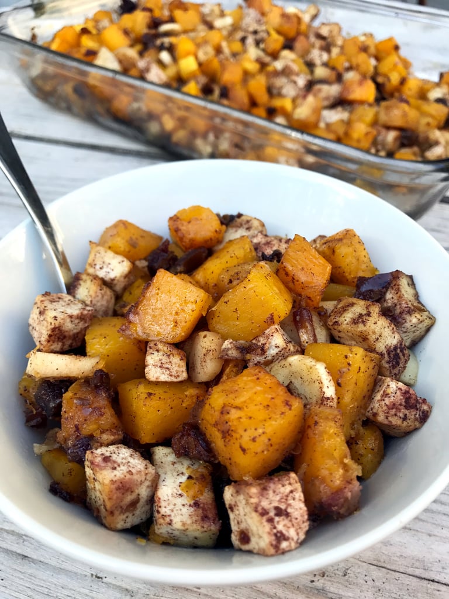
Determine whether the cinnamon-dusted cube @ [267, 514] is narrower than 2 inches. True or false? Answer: true
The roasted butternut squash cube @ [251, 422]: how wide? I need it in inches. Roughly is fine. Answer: 1
